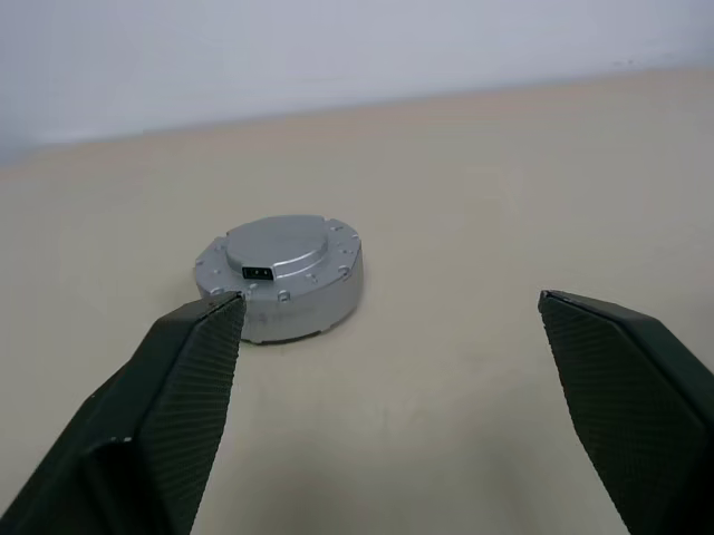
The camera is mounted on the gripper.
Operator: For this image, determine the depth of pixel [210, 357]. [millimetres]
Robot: 79 millimetres
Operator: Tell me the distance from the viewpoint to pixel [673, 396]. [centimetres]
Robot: 6.0 centimetres
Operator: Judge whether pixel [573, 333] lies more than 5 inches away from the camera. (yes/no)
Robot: no
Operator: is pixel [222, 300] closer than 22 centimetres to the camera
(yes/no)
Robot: yes
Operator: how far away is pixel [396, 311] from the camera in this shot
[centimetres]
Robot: 23.0 centimetres
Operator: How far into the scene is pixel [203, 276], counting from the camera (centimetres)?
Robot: 22.0 centimetres
